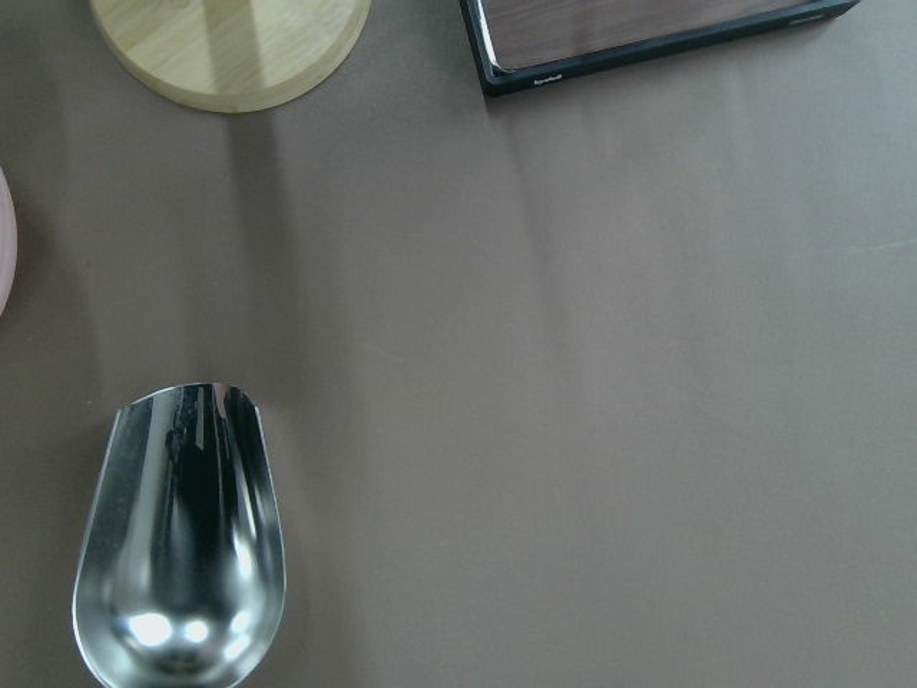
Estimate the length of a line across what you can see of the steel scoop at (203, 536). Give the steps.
Physical span ~ 9.0 cm
Endpoints: (86, 536), (280, 536)
Span in pixels = 280 - 86 = 194 px
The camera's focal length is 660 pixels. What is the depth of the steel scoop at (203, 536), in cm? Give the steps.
Distance from the camera = focal length * physical span / span in pixels = 660 * 9.0 / 194 = 30.6 cm
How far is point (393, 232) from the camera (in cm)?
35.6
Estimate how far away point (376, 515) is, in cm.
34.8
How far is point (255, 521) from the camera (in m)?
0.329
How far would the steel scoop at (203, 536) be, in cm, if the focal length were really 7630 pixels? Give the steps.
Distance from the camera = focal length * physical span / span in pixels = 7630 * 9.0 / 194 = 354.0 cm
